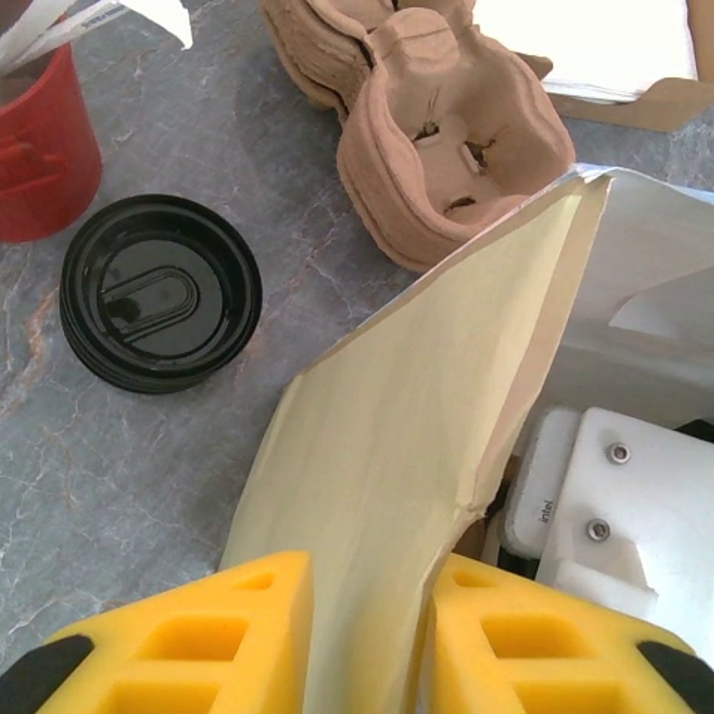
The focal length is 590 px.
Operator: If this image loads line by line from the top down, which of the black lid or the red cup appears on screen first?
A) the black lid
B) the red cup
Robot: B
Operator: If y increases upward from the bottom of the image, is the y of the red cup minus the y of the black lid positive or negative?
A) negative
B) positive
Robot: B
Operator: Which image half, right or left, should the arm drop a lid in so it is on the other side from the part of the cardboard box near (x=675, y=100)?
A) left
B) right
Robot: A
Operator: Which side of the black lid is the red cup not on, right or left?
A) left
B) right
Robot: B
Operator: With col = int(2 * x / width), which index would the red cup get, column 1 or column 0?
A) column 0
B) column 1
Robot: A
